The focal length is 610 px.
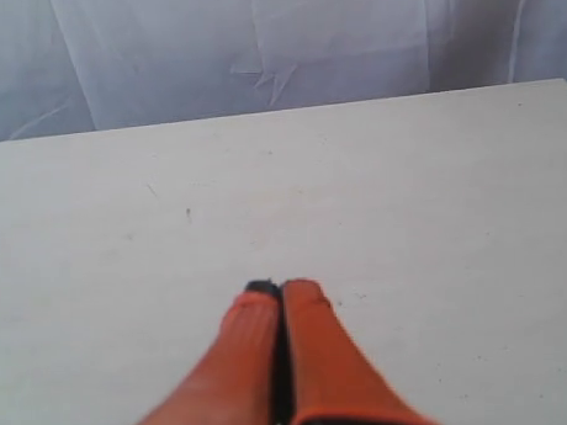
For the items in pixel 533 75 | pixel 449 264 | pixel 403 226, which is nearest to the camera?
pixel 449 264

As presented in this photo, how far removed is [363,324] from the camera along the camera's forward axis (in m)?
0.456

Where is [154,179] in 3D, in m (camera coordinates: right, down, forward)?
(-0.135, -0.035, 0.639)

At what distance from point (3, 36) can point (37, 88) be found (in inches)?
3.16

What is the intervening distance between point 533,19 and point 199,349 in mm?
617

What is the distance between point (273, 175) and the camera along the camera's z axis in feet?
2.037

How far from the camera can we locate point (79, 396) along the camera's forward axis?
1.421 feet

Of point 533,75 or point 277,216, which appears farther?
point 533,75

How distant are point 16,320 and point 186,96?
0.436m

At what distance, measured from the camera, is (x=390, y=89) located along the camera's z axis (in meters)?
0.835

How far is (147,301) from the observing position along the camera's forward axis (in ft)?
1.635

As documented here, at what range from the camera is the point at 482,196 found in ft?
1.836

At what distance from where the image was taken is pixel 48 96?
84.9 cm

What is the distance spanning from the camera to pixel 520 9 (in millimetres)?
772

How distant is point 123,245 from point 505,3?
565 millimetres

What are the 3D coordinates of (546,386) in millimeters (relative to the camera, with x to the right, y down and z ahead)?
(168, 110, 402)

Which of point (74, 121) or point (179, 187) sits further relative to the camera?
point (74, 121)

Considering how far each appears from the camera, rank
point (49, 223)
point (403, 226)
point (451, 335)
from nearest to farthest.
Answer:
point (451, 335) < point (403, 226) < point (49, 223)

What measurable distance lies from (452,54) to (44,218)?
1.805 feet

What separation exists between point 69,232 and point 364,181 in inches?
11.27

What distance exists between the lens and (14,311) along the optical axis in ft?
1.656

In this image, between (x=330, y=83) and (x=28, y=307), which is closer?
(x=28, y=307)

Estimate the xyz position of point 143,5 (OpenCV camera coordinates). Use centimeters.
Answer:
(-18.0, -26.7, 76.8)
